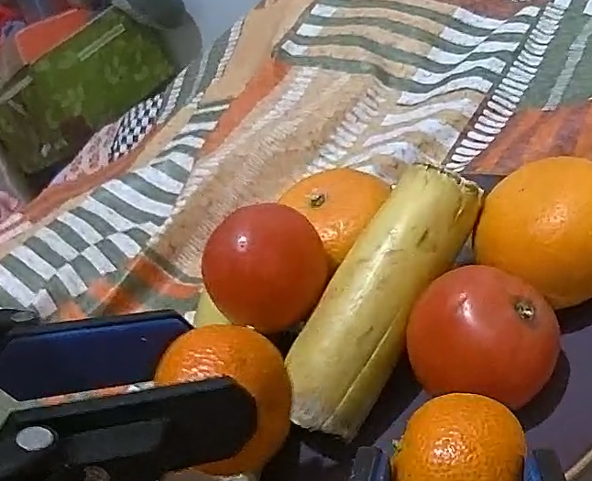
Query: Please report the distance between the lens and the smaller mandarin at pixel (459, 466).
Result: 10.5 centimetres, roughly.
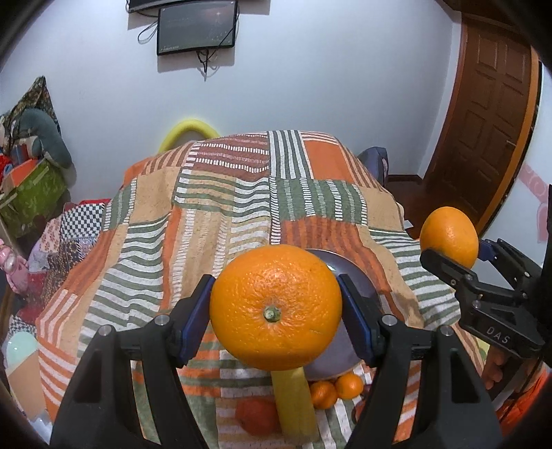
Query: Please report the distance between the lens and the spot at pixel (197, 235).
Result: 32.6 centimetres, roughly.
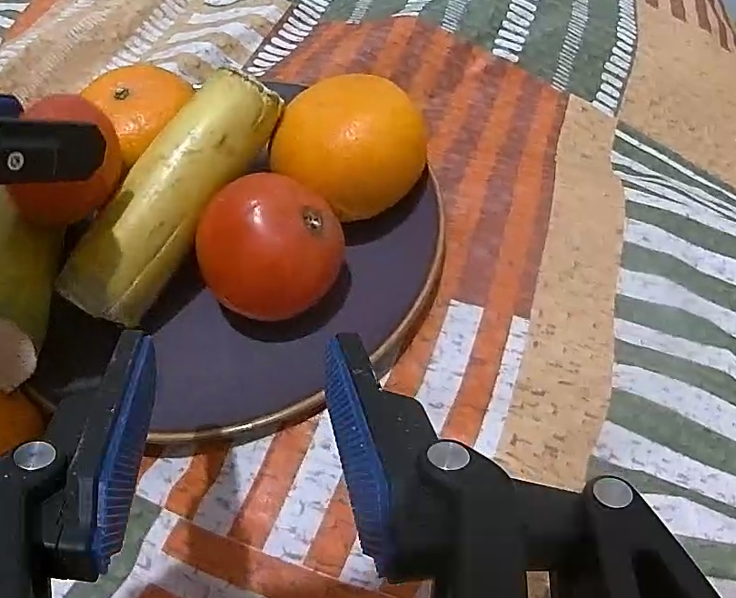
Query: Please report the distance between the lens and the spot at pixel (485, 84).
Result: 29.7 centimetres, roughly.
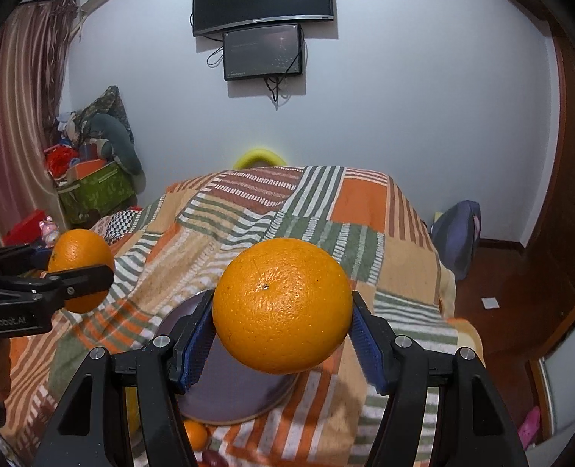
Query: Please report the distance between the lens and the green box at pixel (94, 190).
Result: 104.7 centimetres, roughly.
